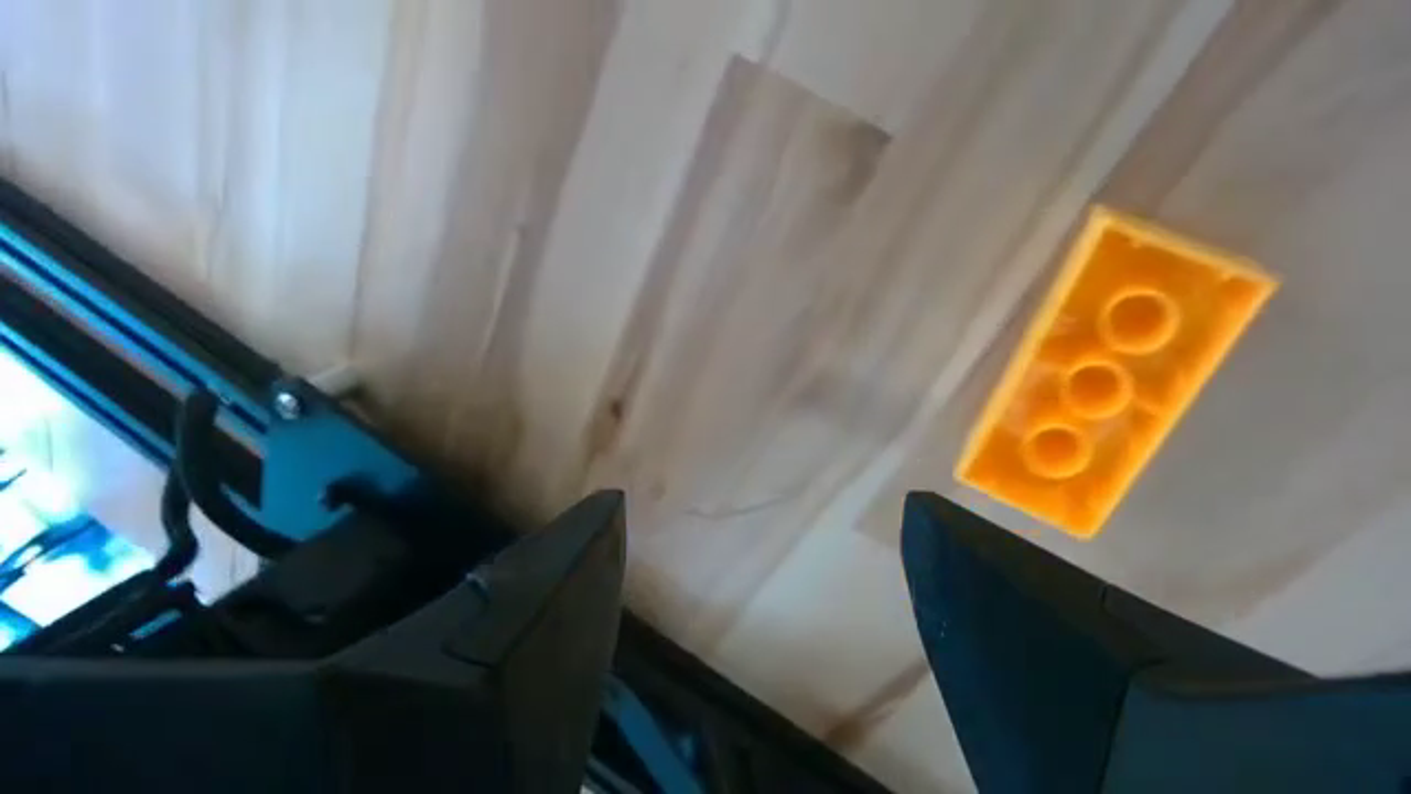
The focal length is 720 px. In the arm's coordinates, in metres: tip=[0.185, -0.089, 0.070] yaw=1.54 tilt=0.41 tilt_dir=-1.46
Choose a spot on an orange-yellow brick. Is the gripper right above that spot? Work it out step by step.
Orange-yellow brick: at (1116, 378)
Going straight down, the gripper lands at: (885, 356)
Offset right in the picture: about 0.050 m
Offset up in the picture: about 0.008 m (as if seen from straight overhead; perspective puts the point's pixel below the landing spot)
Picture right, in the arm's axes = (cos(yaw), sin(yaw)) = (cos(1.54), sin(1.54)) = (0.031, 1.000)
Picture up, in the arm's axes = (-sin(yaw), cos(yaw)) = (-1.000, 0.031)
Move = offset right * picture right + offset up * picture up = 0.050 * (0.031, 1.000) + 0.008 * (-1.000, 0.031) = (-0.006, 0.050) m
New position = tip + move = (0.185, -0.089) + (-0.006, 0.050) = (0.179, -0.039) m
Length of the move = sqrt((-0.006)^2 + 0.050^2) = 0.050 m
Lined up (within 0.02 m)? 0.050 >= 0.02, so no
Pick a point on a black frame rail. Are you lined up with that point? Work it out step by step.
Black frame rail: at (243, 420)
Going straight down, the gripper lands at: (885, 356)
Offset right in the picture: about -0.233 m
Offset up in the picture: about -0.050 m
Picture right, in the arm's axes = (cos(yaw), sin(yaw)) = (cos(1.54), sin(1.54)) = (0.031, 1.000)
Picture up, in the arm's axes = (-sin(yaw), cos(yaw)) = (-1.000, 0.031)
Move = offset right * picture right + offset up * picture up = -0.233 * (0.031, 1.000) + (-0.050) * (-1.000, 0.031) = (0.043, -0.235) m
New position = tip + move = (0.185, -0.089) + (0.043, -0.235) = (0.228, -0.324) m
Length of the move = sqrt(0.043^2 + (-0.235)^2) = 0.239 m
Lined up (within 0.02 m)? 0.239 >= 0.02, so no
